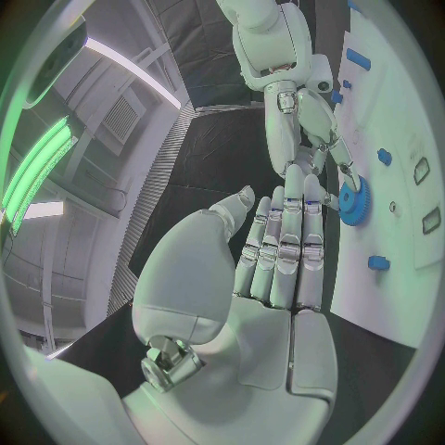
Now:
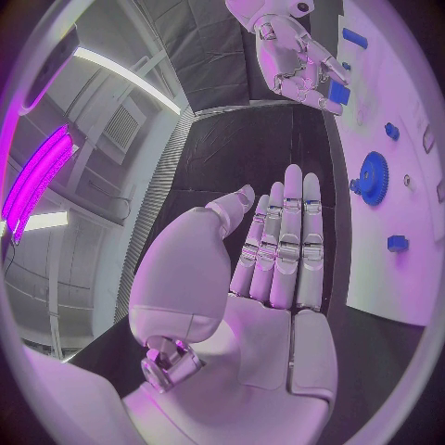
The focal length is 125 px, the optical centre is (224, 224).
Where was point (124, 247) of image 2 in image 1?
[119, 239]
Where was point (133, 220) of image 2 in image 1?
[129, 212]
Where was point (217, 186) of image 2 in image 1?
[214, 185]
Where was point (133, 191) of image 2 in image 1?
[130, 183]
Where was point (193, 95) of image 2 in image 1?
[194, 91]
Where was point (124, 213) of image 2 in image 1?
[120, 205]
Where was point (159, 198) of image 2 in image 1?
[156, 193]
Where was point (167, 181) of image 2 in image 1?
[164, 175]
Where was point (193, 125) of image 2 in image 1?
[193, 121]
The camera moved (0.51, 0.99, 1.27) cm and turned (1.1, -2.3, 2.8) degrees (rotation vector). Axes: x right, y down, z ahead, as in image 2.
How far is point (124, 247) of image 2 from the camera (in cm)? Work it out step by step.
In image 1: (119, 239)
Lens distortion: too large to triangulate
Depth ~ 122.4 cm
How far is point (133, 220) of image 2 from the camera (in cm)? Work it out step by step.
In image 1: (129, 212)
Lens distortion: too large to triangulate
Depth ~ 126.2 cm
